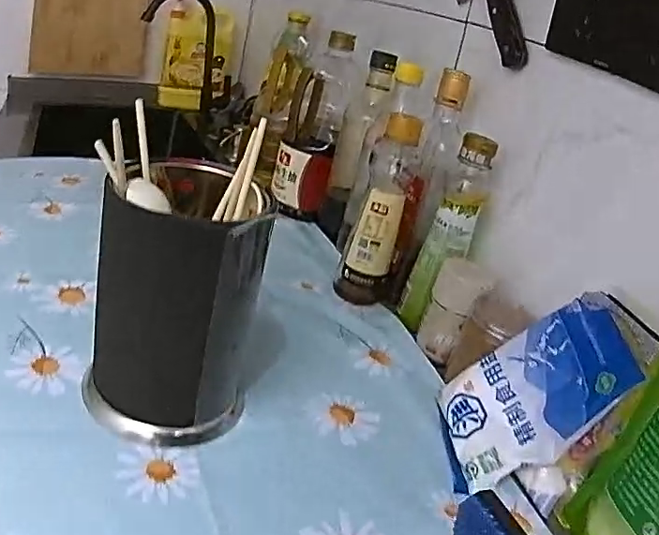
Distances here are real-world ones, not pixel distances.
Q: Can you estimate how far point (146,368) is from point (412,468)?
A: roughly 8.2 inches
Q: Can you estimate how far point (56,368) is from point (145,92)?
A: roughly 38.4 inches
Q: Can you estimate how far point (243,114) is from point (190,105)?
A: roughly 8.7 inches
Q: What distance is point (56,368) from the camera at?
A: Approximately 15.8 inches.
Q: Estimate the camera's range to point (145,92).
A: Around 48.3 inches.
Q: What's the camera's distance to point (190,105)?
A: 48.6 inches.
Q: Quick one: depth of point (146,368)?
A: It's about 13.6 inches away.
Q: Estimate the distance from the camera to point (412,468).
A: Estimated at 16.2 inches.
